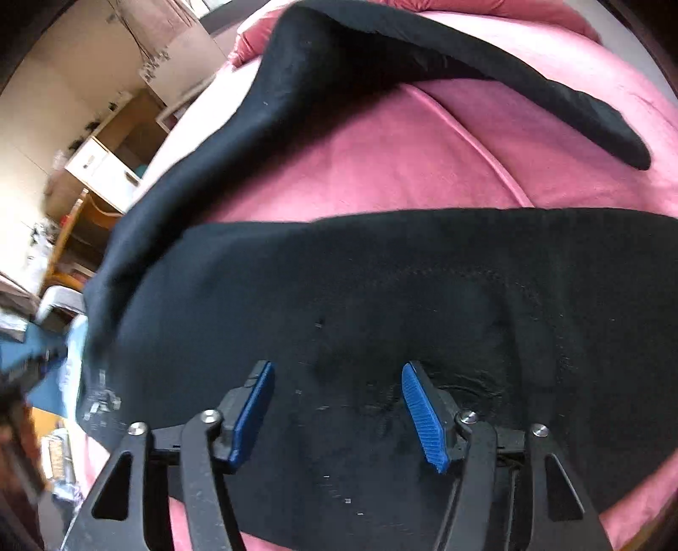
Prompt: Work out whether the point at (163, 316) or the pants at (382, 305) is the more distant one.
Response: Farther: the point at (163, 316)

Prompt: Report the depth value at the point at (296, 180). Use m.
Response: Around 0.190 metres.

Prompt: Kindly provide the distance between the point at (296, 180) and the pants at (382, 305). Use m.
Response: Just about 0.126 metres.

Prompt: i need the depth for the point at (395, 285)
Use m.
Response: Around 0.128 metres.

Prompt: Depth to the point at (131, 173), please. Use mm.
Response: 1054 millimetres.

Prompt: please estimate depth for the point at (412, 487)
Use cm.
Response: The depth is 8.8 centimetres.

